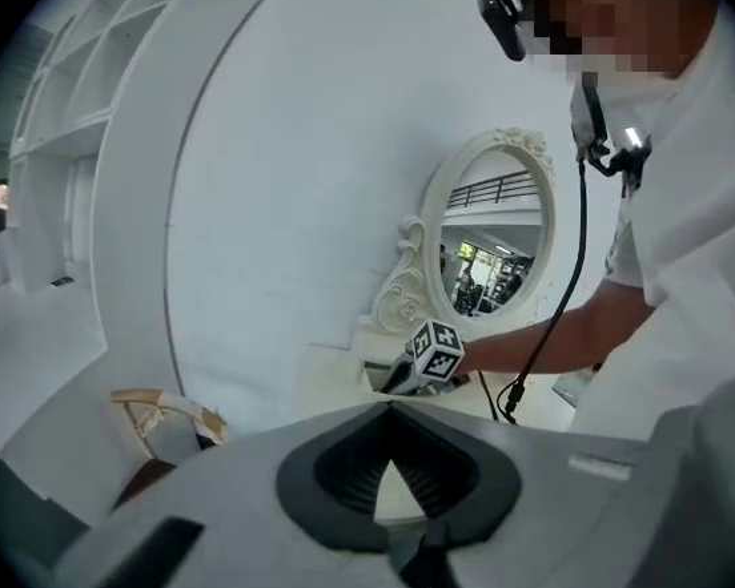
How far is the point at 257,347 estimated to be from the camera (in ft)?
2.018

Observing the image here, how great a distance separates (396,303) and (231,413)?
817 mm

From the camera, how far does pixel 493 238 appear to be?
2.102 ft

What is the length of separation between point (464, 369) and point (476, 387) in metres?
0.391

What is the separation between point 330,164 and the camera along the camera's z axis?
0.496 meters

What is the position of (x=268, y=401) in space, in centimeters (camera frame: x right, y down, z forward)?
(-38.9, 40.6, 67.5)

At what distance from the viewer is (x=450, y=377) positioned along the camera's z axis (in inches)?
13.42

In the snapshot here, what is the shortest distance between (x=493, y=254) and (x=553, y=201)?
346 millimetres

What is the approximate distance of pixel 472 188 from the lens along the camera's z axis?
565 millimetres

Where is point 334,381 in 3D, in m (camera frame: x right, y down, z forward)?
(-0.087, 0.224, 0.488)

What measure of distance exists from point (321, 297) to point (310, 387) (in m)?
0.260

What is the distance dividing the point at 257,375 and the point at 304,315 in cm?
30.4

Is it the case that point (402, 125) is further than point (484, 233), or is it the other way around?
point (484, 233)

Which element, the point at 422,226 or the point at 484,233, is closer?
the point at 422,226

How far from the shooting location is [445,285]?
24.44 inches

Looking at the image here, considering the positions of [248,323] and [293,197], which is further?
[248,323]

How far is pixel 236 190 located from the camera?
0.489m

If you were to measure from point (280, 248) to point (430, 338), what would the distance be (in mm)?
465

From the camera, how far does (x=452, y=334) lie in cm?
33.7

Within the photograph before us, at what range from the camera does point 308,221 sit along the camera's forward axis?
53.2 centimetres

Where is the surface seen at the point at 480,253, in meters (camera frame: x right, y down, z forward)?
(0.393, -0.149, 0.642)
